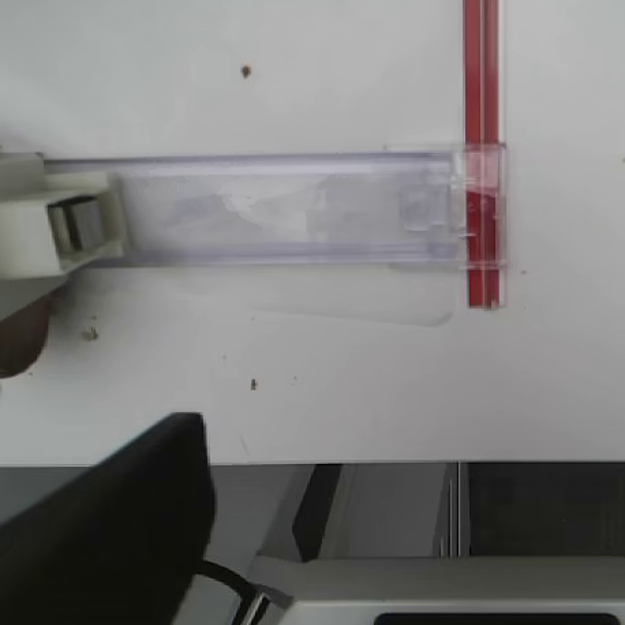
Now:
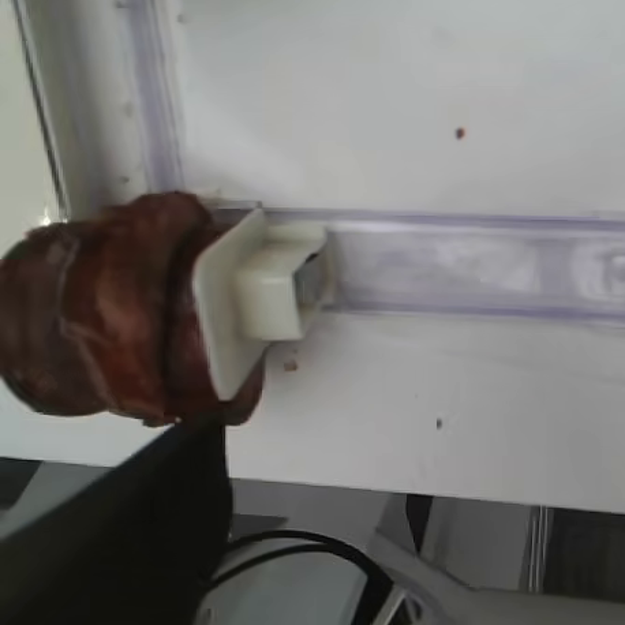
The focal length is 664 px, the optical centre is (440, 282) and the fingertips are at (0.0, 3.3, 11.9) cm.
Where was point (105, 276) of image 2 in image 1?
out of view
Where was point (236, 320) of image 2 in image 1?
out of view
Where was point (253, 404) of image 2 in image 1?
[25, 359]
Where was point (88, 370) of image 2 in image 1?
out of view
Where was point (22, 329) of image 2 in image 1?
out of view
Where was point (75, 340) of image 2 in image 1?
out of view
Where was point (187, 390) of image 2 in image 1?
out of view
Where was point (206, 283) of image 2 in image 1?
out of view
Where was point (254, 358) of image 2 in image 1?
[22, 303]
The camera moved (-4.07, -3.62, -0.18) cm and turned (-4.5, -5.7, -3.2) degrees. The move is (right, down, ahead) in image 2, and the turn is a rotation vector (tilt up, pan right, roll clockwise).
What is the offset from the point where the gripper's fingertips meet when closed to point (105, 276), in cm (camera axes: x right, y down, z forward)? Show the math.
In image 1: out of view, so can't triangulate
Depth by eye ≈ 16.1 cm
Right of the camera = (x − centre x) × depth ÷ focal length = (105 − 440) × 16.1 ÷ 664 = -8.1 cm
Down from the camera = (y − centre y) × depth ÷ focal length = (276 − 282) × 16.1 ÷ 664 = -0.1 cm
Offset = (right, down, depth) − fingertips = (-8.1, -0.1, 16.1) − (0.0, 3.3, 11.9) = (-8.1, -3.4, 4.2) cm
Between the fingers? no
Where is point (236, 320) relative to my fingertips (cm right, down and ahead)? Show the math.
In image 1: out of view, so can't triangulate
Depth by eye ≈ 17.5 cm
Right of the camera = (x − centre x) × depth ÷ focal length = (236 − 440) × 17.5 ÷ 664 = -5.4 cm
Down from the camera = (y − centre y) × depth ÷ focal length = (320 − 282) × 17.5 ÷ 664 = 1.0 cm
Offset = (right, down, depth) − fingertips = (-5.4, 1.0, 17.5) − (0.0, 3.3, 11.9) = (-5.4, -2.3, 5.6) cm
Between the fingers? no
